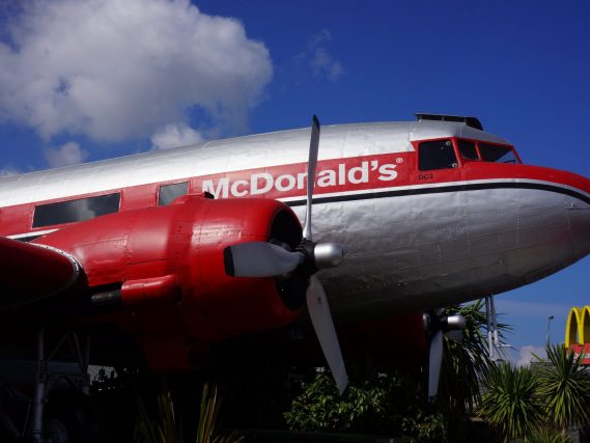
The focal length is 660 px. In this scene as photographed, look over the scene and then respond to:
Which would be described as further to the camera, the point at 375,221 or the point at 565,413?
the point at 565,413

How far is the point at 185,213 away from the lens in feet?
27.0

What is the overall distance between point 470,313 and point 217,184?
13.3m

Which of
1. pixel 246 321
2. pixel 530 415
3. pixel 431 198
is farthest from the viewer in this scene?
pixel 530 415

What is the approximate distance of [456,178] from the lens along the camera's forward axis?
9.74m

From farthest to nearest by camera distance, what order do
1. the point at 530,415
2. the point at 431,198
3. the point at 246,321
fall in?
the point at 530,415 → the point at 431,198 → the point at 246,321

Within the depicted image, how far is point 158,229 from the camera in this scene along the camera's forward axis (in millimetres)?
8069

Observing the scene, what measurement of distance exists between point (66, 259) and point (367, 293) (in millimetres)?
4446

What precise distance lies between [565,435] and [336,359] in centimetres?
983

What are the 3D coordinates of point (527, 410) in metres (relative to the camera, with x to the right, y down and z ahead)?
(5.71, 4.64, 16.24)

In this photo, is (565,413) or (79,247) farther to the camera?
(565,413)

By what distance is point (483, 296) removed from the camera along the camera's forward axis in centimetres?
1022

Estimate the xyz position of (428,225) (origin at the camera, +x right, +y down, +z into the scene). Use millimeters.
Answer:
(1945, 60, 9610)

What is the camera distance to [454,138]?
10.2m

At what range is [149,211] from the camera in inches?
336

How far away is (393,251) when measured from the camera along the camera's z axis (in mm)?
9729

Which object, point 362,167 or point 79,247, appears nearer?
point 79,247

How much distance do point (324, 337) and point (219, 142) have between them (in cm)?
408

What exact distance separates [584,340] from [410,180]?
20.4m

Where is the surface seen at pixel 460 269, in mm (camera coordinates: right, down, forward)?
(2426, 697, 9662)

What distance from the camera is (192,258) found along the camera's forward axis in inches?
308

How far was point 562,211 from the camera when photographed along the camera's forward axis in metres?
9.36

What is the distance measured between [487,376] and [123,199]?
12504 millimetres
